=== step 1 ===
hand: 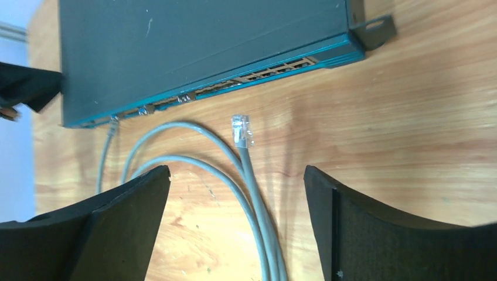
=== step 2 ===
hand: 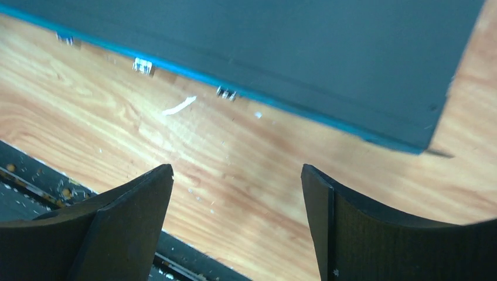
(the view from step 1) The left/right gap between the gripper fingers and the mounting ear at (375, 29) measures 76 millimetres to the right.
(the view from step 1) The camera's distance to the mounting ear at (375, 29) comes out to 135 millimetres.
